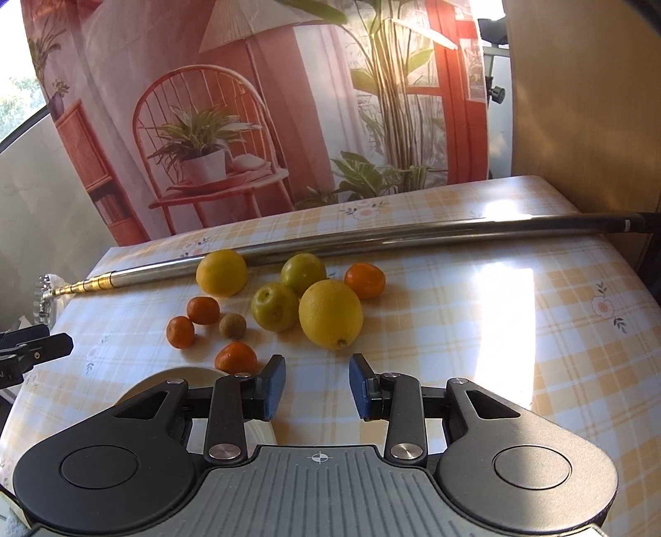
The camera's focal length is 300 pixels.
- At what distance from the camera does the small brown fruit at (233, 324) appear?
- 30.4 centimetres
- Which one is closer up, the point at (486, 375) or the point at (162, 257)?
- the point at (486, 375)
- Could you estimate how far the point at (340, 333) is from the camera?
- 24.5 centimetres
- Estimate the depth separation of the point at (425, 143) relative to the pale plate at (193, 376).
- 35.2 centimetres
